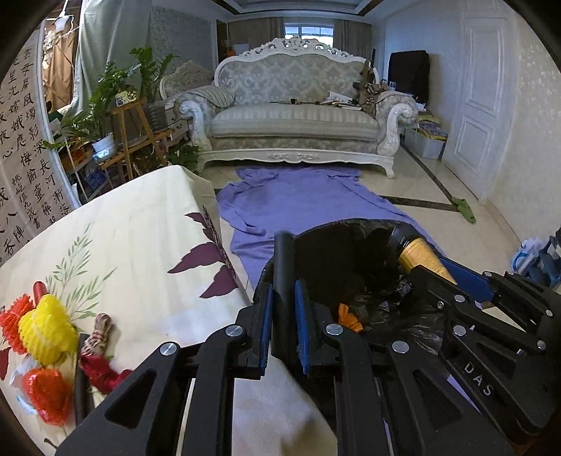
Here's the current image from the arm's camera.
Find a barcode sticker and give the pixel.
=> I can't find the barcode sticker in this picture.
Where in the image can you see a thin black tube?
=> <283, 267>
